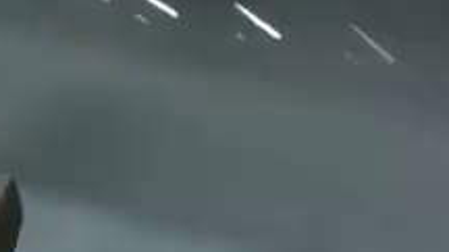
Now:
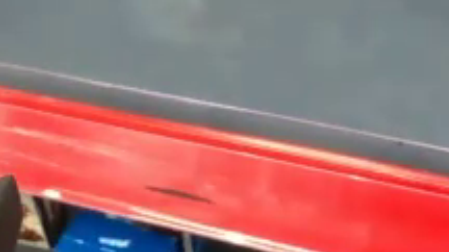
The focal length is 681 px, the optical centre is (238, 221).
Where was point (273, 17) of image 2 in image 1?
out of view
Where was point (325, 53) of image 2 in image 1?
out of view
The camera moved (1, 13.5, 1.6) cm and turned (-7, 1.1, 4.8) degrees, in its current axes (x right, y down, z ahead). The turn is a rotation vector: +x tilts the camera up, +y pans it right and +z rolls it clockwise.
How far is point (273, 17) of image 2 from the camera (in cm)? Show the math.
Same point in image 1: out of view, so can't triangulate
Estimated depth ≈ 27.7 cm
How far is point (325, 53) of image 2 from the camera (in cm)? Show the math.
Same point in image 1: out of view, so can't triangulate
Estimated depth ≈ 26.0 cm
